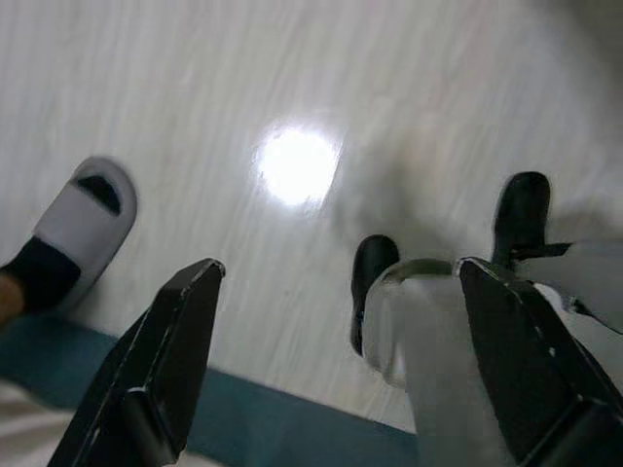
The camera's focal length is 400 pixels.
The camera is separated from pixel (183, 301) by 3 inches.
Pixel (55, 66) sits 23 inches from the camera.
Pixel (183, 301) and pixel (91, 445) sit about 1 inch from each other.
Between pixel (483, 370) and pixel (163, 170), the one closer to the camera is pixel (483, 370).
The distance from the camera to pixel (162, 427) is 3 inches.
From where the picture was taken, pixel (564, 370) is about 3 inches away.
